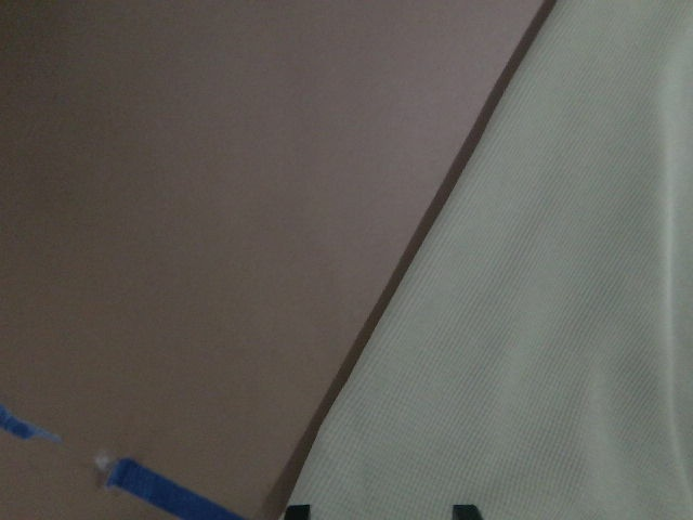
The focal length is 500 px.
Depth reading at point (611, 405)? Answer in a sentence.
Point (611, 405) sits about 245 millimeters away.
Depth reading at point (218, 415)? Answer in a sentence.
Point (218, 415) sits about 190 millimeters away.
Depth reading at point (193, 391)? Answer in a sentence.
Point (193, 391) sits about 187 millimeters away.
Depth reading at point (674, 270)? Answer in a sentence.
Point (674, 270) sits about 262 millimeters away.
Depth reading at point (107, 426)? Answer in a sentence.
Point (107, 426) sits about 177 millimeters away.
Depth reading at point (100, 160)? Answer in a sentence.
Point (100, 160) sits about 176 millimeters away.
